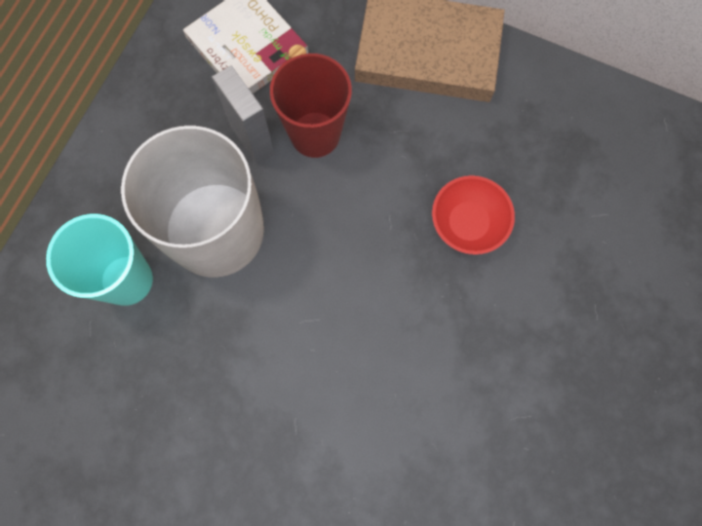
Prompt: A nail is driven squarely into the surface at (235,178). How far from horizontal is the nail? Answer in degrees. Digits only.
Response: 3

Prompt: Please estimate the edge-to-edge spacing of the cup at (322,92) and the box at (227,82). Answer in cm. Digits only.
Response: 1.1

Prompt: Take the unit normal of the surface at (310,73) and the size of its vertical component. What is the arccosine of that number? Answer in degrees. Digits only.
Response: 83

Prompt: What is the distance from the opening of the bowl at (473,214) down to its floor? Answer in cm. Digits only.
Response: 2.3

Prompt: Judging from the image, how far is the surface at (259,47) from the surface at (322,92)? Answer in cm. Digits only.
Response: 10.4

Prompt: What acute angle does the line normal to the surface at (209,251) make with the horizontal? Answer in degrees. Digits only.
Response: 0

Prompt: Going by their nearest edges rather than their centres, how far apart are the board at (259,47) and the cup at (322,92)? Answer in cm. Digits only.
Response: 5.4

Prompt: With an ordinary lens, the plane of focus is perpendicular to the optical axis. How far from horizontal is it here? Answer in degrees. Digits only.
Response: 14

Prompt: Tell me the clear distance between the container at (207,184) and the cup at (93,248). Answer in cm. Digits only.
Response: 1.1

